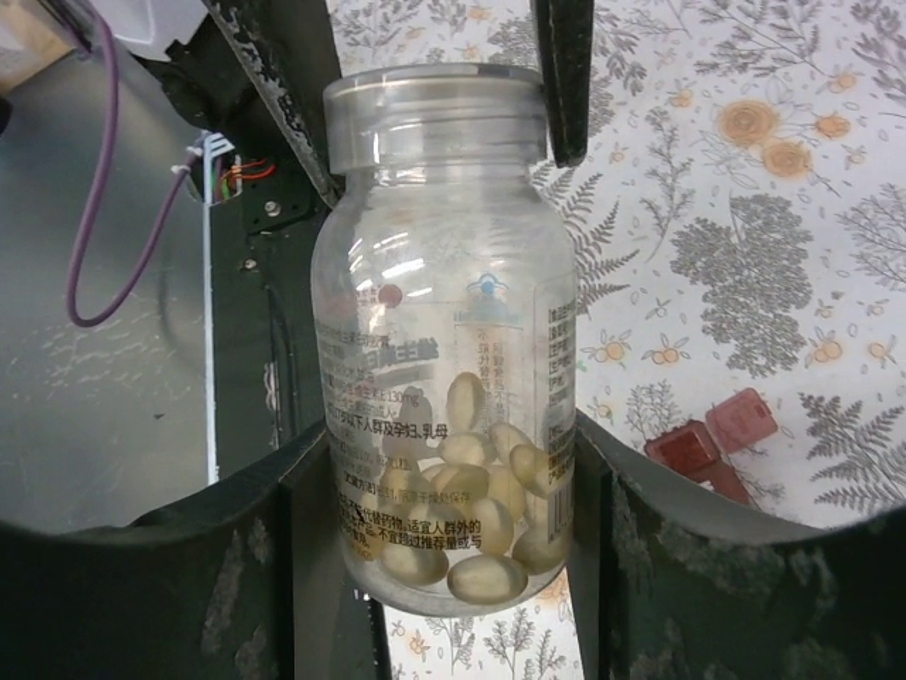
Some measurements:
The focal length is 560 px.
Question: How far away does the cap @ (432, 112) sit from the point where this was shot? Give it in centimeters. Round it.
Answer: 8 cm

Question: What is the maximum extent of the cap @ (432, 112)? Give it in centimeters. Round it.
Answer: 4 cm

